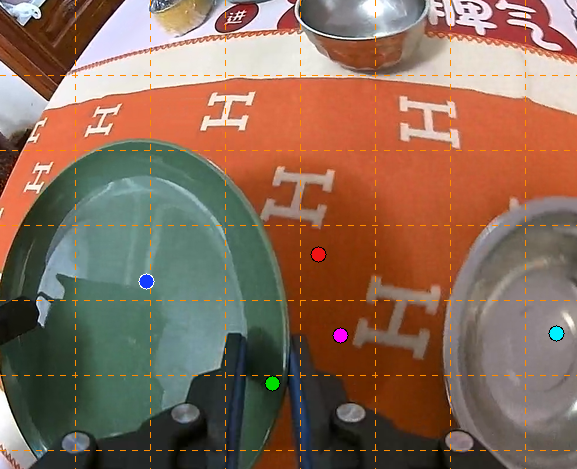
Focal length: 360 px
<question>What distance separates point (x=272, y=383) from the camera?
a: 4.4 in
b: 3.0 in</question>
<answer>a</answer>
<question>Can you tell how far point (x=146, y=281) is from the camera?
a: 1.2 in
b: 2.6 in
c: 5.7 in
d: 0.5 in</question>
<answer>c</answer>
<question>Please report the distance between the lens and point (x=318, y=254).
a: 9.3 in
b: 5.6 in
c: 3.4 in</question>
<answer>a</answer>
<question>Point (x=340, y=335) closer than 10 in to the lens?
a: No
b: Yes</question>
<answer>b</answer>
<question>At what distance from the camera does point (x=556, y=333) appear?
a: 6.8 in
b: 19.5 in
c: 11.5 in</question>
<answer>a</answer>
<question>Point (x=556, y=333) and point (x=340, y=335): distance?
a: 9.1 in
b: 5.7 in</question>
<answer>b</answer>
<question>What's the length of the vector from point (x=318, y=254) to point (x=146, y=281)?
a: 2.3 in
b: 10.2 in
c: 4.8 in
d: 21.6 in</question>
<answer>c</answer>
